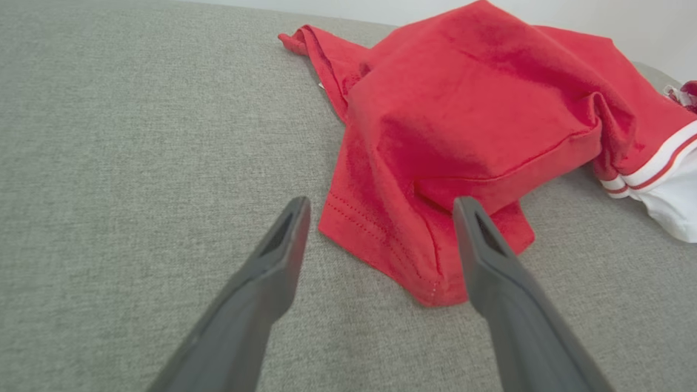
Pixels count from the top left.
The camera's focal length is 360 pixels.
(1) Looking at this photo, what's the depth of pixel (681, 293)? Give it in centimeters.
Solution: 20.1 cm
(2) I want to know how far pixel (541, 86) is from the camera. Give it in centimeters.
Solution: 17.9 cm
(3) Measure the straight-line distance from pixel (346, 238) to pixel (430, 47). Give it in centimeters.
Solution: 10.1 cm
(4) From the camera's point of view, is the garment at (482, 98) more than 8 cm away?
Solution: Yep
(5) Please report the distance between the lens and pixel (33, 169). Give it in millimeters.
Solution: 164 mm
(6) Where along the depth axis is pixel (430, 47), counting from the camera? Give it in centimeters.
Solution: 17.1 cm
